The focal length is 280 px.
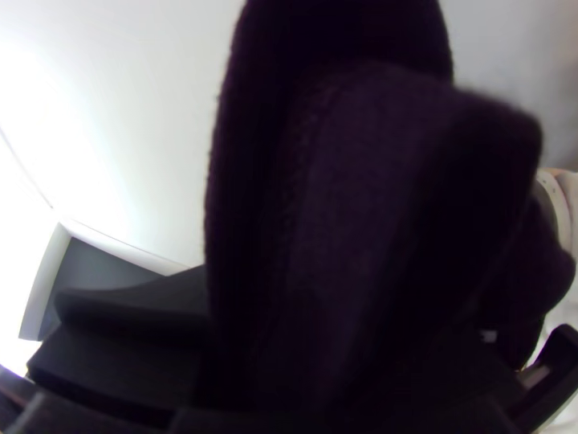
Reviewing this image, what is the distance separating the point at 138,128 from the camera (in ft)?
1.662

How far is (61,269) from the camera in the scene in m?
1.453

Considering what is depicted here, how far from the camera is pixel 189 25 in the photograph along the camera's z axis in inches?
11.85

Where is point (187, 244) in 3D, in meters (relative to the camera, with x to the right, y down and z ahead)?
(-0.382, 0.111, 0.997)

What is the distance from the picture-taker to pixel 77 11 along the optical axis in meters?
0.261

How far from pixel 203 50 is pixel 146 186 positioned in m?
0.464

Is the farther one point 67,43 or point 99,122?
point 99,122

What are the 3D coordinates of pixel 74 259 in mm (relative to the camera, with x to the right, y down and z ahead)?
(-1499, 359, 1506)

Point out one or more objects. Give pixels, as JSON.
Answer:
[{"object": "dark t-shirt", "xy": [364, 241]}]

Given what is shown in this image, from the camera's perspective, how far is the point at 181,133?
50.6 centimetres

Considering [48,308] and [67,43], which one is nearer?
[67,43]

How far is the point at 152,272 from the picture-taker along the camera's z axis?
1.731 m

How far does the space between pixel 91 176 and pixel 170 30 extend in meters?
0.624

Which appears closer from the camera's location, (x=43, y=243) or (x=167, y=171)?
(x=167, y=171)

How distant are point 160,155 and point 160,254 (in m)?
0.812

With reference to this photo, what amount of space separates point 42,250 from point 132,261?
619mm

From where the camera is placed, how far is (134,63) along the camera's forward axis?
14.35 inches

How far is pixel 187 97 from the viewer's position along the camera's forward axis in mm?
424
